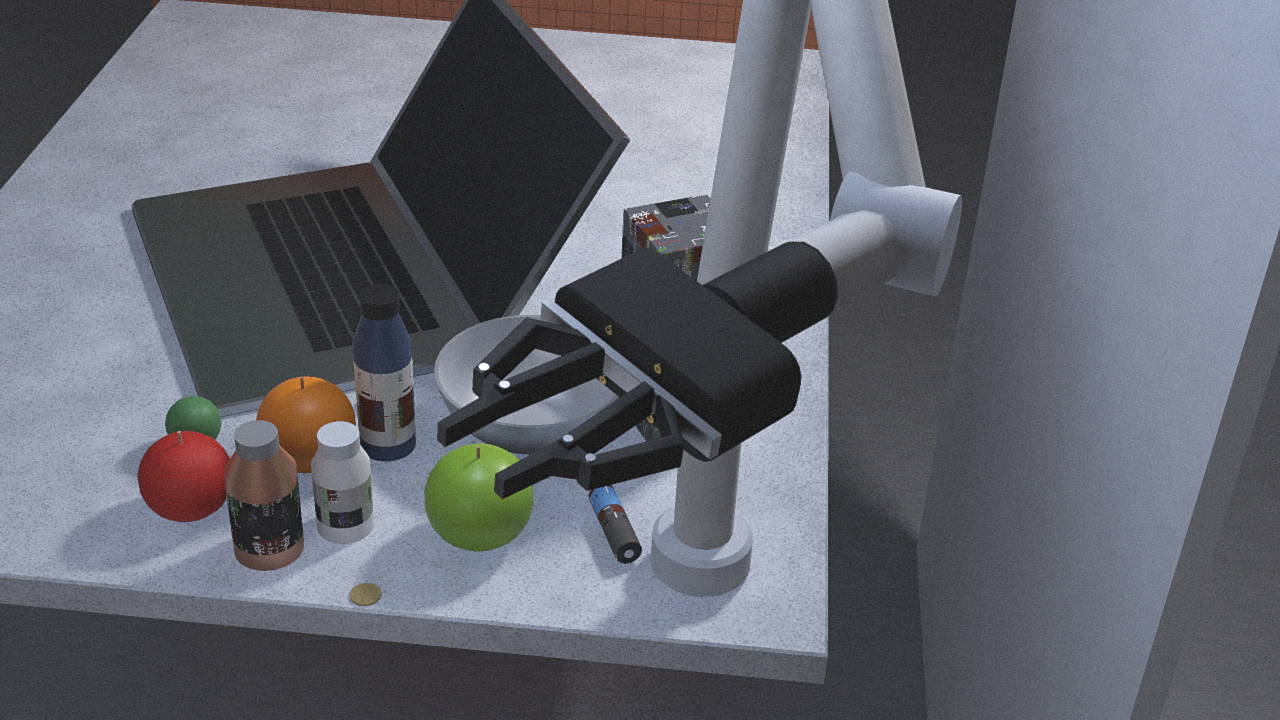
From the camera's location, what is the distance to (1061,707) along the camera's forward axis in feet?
4.470

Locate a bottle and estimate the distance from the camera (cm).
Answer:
(263, 499), 115.9 cm

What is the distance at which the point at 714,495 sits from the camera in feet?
3.787

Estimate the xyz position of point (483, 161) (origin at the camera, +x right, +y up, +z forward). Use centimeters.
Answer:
(-14.3, 18.1, 150.7)

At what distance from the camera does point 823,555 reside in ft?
4.053

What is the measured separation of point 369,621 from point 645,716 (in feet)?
3.357

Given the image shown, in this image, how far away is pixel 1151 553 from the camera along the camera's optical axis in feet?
3.691

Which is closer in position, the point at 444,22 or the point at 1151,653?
the point at 1151,653

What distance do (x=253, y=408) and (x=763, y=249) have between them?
49.5 centimetres

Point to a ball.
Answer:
(193, 417)

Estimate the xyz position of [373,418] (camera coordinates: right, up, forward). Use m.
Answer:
(-0.206, -0.045, 1.281)

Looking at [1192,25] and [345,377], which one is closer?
[1192,25]

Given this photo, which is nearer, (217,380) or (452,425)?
(452,425)

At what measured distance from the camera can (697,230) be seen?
125.9 cm

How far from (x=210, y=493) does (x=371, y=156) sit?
1.942 feet

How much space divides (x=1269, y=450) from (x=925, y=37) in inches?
62.98

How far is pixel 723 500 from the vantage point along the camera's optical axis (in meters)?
1.160

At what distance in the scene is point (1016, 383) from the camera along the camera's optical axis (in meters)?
1.710

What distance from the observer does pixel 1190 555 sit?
1056 millimetres
